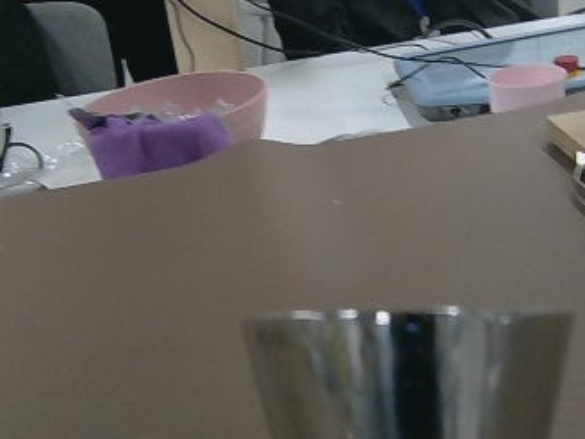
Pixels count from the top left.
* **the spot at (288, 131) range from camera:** 1.000 metres
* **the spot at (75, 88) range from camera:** 1.425 metres
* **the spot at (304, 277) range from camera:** 0.457 metres
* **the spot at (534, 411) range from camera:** 0.124 metres
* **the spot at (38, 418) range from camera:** 0.383 metres
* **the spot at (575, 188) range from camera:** 0.496 metres
